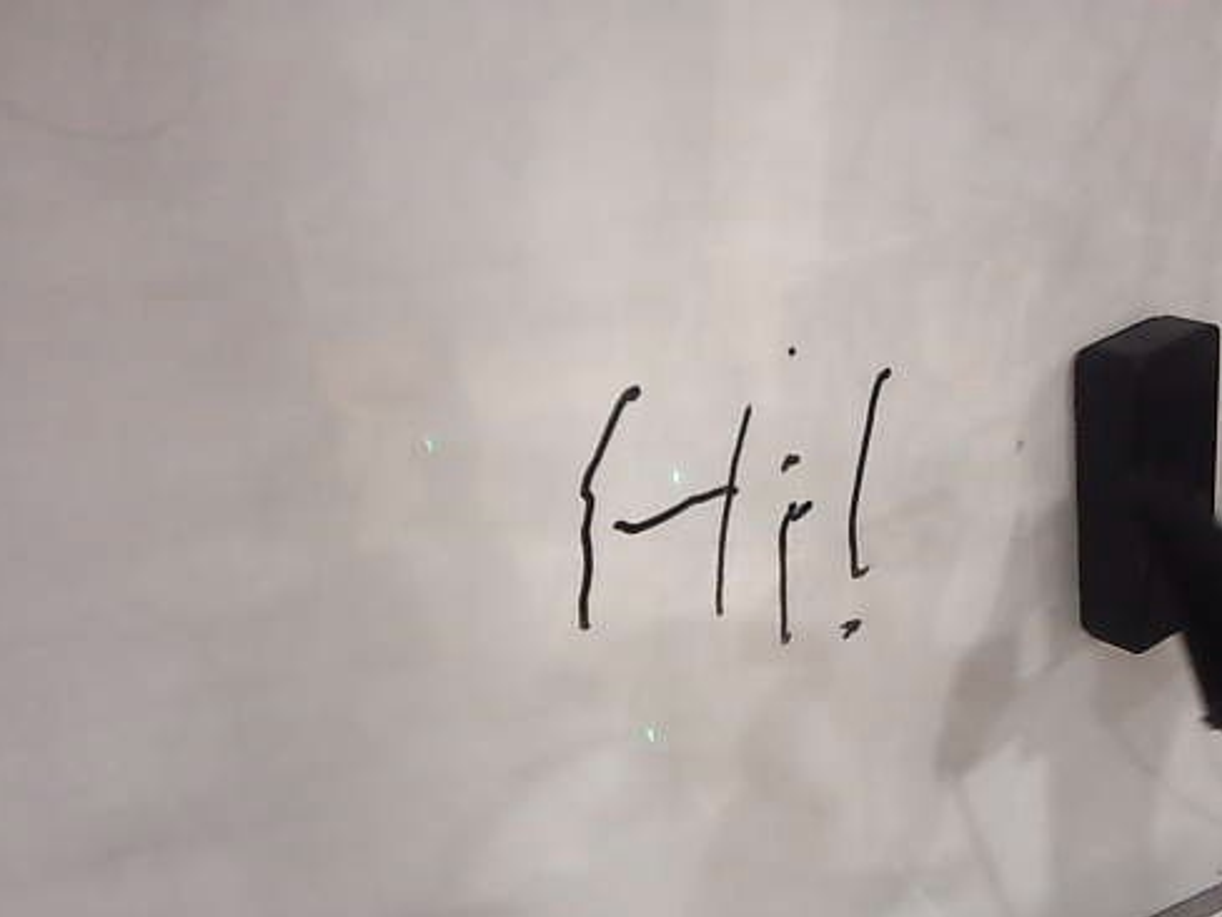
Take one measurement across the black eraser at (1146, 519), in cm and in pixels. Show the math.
True size ≈ 12.6 cm
Endpoints: (1146, 321), (1146, 647)
Apparent size = 647 - 321 = 326 px
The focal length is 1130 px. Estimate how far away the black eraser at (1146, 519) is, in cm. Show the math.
Distance from the camera = focal length · true size / apparent size = 1130 · 12.6 / 326 = 43.7 cm
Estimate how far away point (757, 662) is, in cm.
38.3
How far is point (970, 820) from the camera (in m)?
0.473
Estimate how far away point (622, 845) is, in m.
0.378
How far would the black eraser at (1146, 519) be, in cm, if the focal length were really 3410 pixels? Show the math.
Distance from the camera = focal length · true size / apparent size = 3410 · 12.6 / 326 = 131.8 cm
